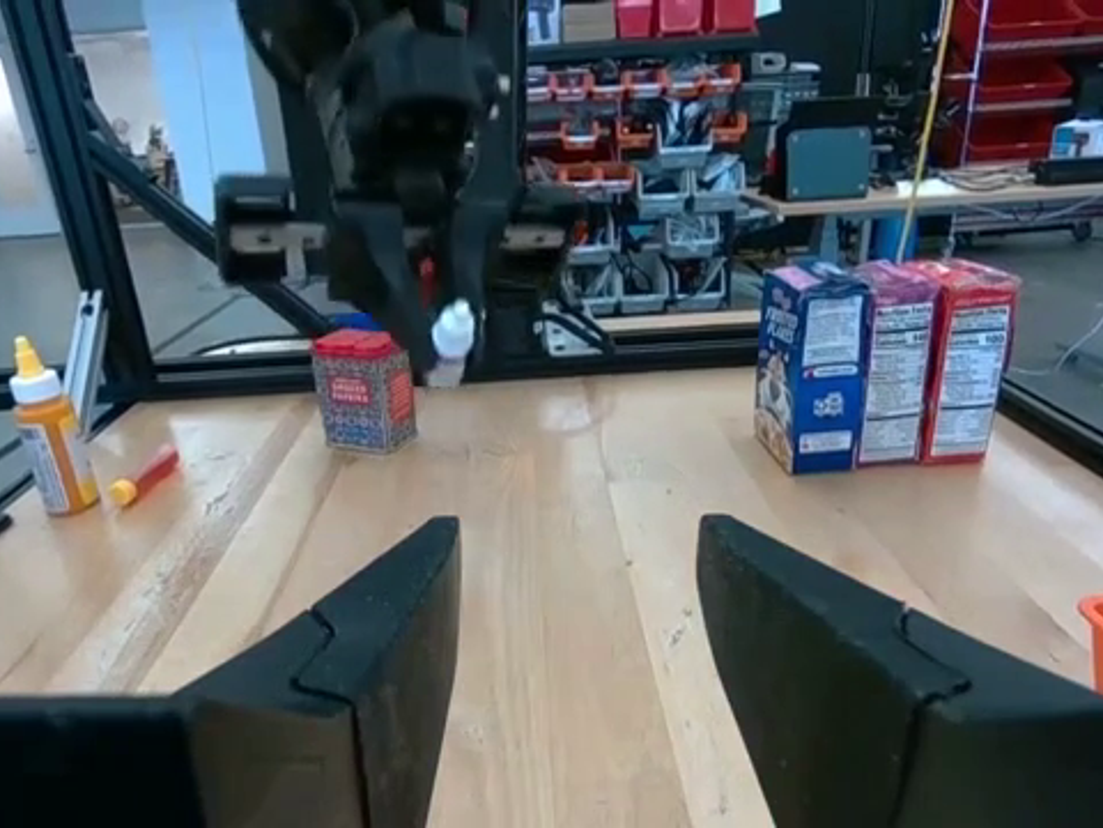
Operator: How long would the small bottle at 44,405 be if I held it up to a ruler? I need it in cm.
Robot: 12.0
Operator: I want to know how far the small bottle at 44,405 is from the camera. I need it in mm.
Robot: 474
